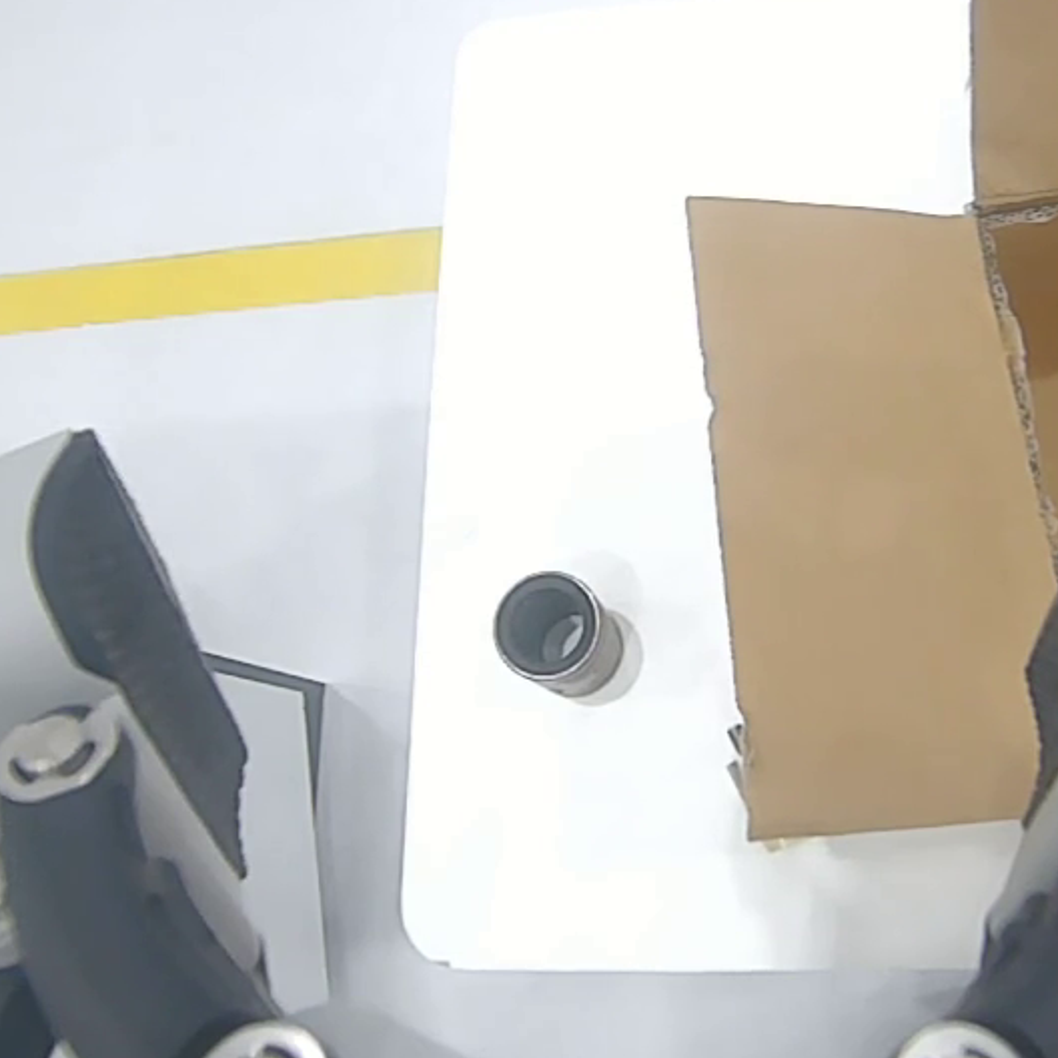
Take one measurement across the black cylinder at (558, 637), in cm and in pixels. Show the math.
Physical span ≈ 4.9 cm
Endpoints: (520, 676), (597, 599)
Span in pixels = sqrt((597 - 520)^2 + (676 - 599)^2) = 109 px
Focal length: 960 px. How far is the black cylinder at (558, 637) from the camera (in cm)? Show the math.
Distance = focal length * physical span / span in pixels = 960 * 4.9 / 109 = 43.2 cm
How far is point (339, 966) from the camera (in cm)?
104.6
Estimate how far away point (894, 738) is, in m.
0.300
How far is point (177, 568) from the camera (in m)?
1.211
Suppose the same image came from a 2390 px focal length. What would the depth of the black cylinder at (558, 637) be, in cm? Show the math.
Distance = focal length * physical span / span in pixels = 2390 * 4.9 / 109 = 107.4 cm
